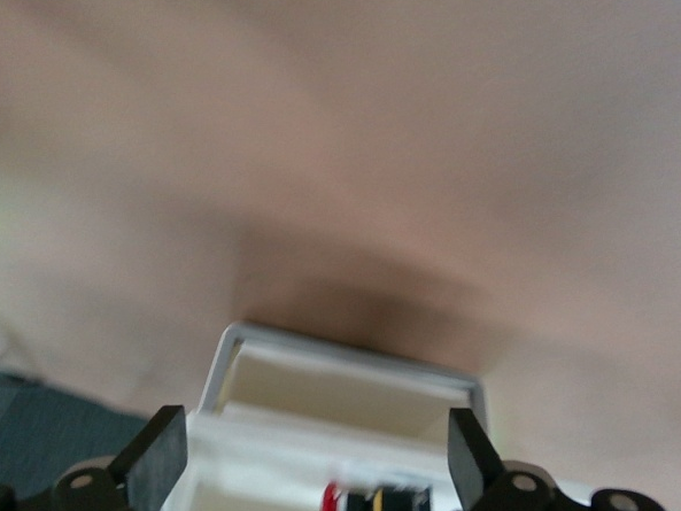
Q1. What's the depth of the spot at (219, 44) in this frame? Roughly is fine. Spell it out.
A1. Twenty-four centimetres.

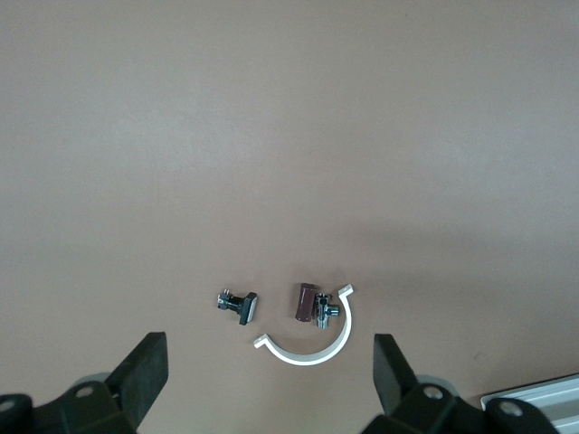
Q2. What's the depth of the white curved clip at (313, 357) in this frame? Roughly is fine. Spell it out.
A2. Sixty-two centimetres.

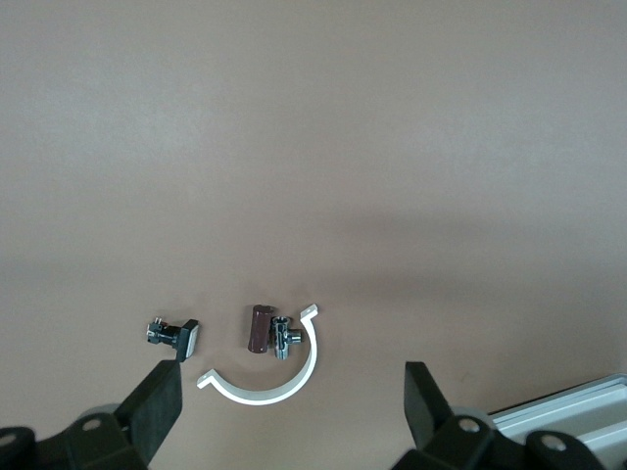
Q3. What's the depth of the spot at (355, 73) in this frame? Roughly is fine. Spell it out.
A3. Forty-nine centimetres.

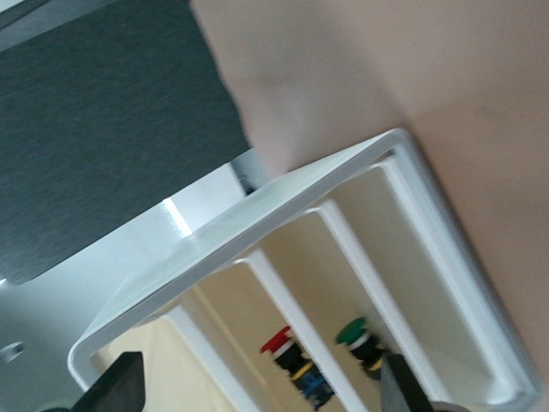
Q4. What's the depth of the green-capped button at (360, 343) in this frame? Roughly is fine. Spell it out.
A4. Thirty-nine centimetres.

